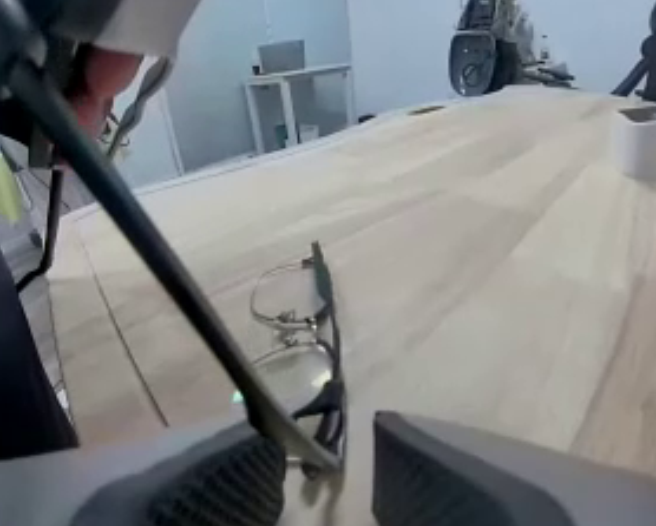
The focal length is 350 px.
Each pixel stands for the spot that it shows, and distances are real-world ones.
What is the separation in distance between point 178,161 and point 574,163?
304.4cm

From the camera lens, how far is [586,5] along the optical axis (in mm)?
2081

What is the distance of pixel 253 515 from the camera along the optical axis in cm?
9.6

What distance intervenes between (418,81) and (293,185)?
3.685 meters

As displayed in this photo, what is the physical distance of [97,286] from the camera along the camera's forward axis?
0.789 ft

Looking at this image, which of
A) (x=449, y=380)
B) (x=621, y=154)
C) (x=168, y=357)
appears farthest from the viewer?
(x=621, y=154)

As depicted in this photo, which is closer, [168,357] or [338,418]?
[338,418]

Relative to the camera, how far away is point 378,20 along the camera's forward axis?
3.333 meters

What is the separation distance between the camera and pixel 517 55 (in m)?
2.109

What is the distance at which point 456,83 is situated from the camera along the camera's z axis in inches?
86.43

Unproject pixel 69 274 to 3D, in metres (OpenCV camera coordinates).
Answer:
(-0.216, 0.013, 0.259)

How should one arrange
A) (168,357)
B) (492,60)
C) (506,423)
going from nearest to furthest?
1. (506,423)
2. (168,357)
3. (492,60)

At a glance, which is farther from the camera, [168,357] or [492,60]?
[492,60]

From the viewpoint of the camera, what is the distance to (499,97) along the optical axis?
2.676ft

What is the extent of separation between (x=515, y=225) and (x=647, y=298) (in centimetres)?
11.0

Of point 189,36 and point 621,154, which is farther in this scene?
point 189,36

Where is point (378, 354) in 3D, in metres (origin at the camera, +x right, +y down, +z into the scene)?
(0.024, 0.044, 0.168)

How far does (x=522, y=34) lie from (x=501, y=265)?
3075mm

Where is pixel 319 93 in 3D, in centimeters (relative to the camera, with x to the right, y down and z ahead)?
(-8.4, -173.3, 337.7)

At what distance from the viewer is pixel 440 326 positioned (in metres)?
0.179

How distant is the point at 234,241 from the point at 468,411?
0.211 metres

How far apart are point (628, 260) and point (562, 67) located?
10.980ft

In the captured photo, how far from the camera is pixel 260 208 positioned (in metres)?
0.331
